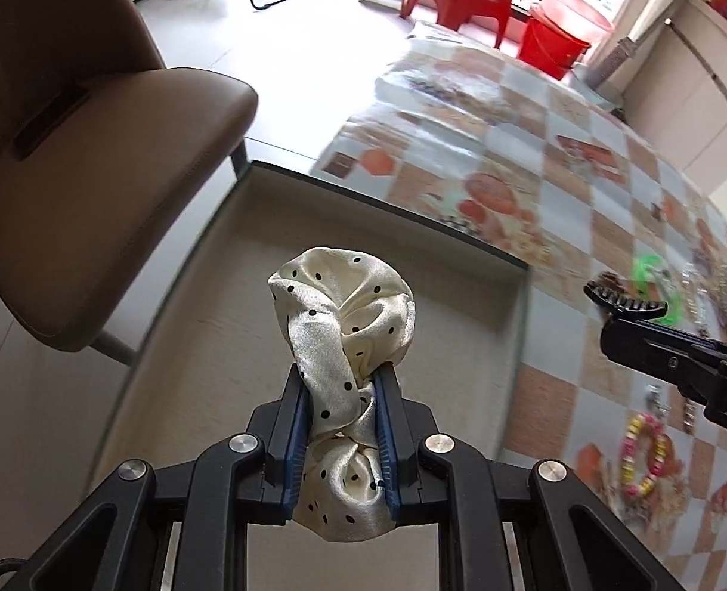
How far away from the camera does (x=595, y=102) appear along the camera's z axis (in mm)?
1328

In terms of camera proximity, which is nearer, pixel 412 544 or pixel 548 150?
pixel 412 544

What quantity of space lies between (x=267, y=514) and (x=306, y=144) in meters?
1.098

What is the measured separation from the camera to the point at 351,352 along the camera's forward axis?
0.385 feet

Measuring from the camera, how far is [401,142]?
31.2 cm

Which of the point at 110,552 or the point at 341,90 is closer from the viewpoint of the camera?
the point at 110,552

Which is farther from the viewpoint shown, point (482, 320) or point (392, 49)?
point (392, 49)

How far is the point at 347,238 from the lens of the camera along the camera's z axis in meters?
0.258

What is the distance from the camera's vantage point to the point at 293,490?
7.4cm

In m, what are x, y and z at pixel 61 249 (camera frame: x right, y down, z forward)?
(-0.371, -0.052, 0.339)

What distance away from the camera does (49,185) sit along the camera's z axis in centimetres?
36.5

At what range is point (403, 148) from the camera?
1.013ft

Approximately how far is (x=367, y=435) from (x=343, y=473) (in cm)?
1.4

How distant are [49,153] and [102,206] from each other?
19.0 centimetres

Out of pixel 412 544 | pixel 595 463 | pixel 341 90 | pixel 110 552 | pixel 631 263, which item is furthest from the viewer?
pixel 341 90

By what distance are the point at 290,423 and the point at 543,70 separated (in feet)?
6.102

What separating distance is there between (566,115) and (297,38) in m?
1.330

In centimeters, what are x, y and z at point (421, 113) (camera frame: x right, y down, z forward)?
(6.0, -18.0, 33.1)

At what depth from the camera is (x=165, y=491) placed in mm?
65

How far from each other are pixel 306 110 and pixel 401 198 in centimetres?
98.2

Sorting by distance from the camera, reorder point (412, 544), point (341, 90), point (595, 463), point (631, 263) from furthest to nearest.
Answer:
point (341, 90) > point (631, 263) > point (595, 463) > point (412, 544)

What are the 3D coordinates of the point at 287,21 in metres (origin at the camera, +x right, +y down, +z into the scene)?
(-0.328, -1.244, 1.307)

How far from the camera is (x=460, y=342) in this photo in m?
0.245
